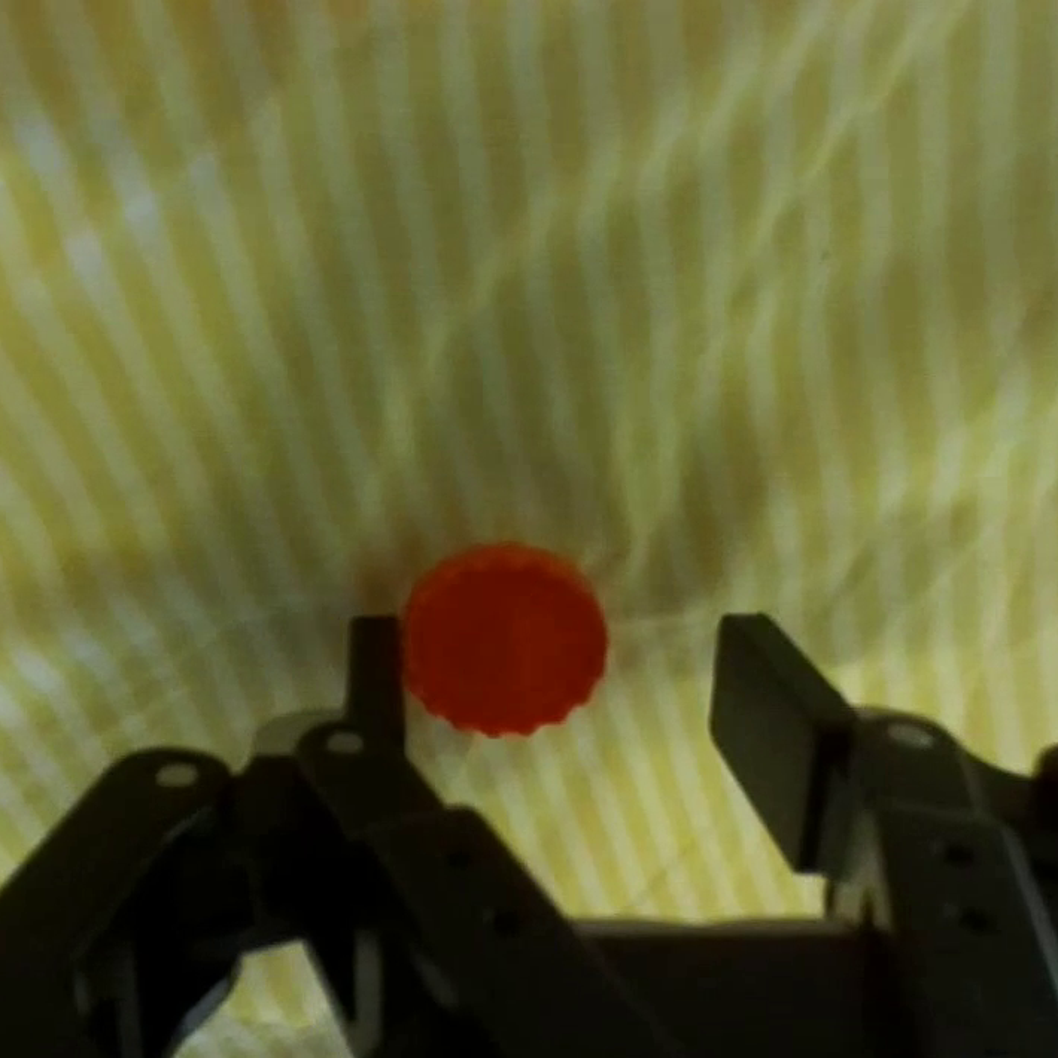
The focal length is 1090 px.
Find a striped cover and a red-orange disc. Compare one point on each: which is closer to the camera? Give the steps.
Striped cover: pixel (2, 333), depth ≈ 13.7 cm
Red-orange disc: pixel (505, 631), depth ≈ 16.1 cm
Compare the depths: 13.7 < 16.1
Answer: striped cover
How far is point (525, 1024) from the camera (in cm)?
7.5
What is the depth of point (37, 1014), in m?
0.084
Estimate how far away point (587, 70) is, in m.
0.131
